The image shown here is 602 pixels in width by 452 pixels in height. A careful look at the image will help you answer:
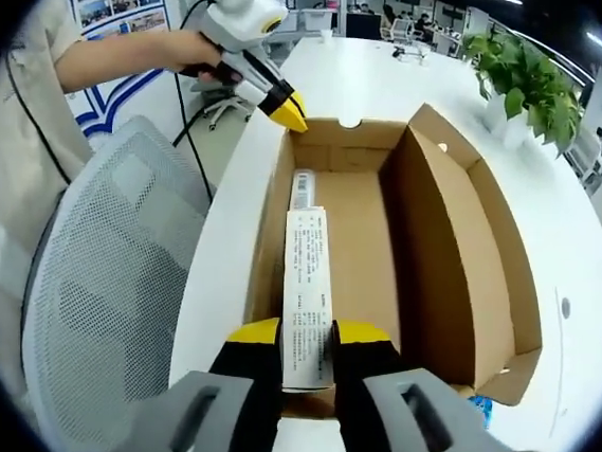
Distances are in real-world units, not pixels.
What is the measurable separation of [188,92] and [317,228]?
7.726 feet

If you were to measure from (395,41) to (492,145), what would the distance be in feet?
15.693

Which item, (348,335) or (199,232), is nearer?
(348,335)

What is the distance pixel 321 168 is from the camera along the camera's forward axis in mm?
311

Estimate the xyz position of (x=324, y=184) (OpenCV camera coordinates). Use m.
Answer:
(0.032, -0.057, 0.302)

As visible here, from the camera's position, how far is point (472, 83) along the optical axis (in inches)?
25.54

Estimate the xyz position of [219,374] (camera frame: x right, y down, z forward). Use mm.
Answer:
(-29, 53, 63)

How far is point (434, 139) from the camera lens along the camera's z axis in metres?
0.252

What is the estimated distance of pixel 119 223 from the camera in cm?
19.9

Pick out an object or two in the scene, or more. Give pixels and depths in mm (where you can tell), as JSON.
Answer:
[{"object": "open brown cardboard shoe box", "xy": [450, 236], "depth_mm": 157}, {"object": "potted green plant", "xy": [524, 73]}, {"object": "white printed soft tube", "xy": [307, 274], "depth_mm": 131}, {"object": "grey mesh chair", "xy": [107, 279]}]

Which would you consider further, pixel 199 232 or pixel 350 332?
pixel 199 232

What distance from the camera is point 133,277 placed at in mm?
212

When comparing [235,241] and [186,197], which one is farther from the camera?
[186,197]

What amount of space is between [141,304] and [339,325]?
250 millimetres

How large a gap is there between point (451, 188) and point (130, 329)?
1.321 ft

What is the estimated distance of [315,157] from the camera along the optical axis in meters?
0.294

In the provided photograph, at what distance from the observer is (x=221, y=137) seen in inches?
68.57

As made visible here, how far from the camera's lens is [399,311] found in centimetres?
20.3
